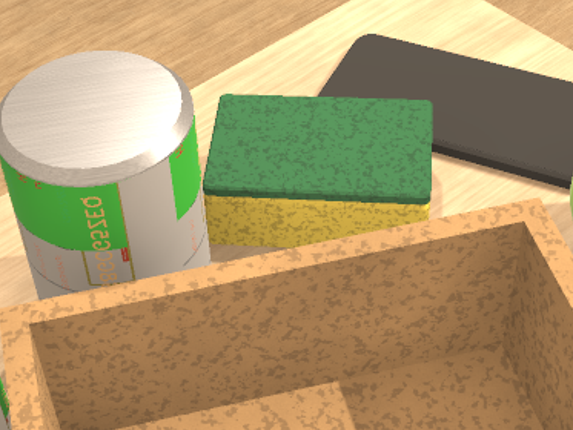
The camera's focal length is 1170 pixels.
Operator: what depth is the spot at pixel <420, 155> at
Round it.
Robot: 20 in.
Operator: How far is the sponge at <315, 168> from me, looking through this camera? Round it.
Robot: 20 in.
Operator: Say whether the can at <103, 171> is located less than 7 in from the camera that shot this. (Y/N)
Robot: N.
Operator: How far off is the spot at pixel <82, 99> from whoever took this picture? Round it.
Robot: 17 in.
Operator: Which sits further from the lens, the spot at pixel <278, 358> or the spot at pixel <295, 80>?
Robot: The spot at pixel <295, 80>.
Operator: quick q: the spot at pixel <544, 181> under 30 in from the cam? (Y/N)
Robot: Y.
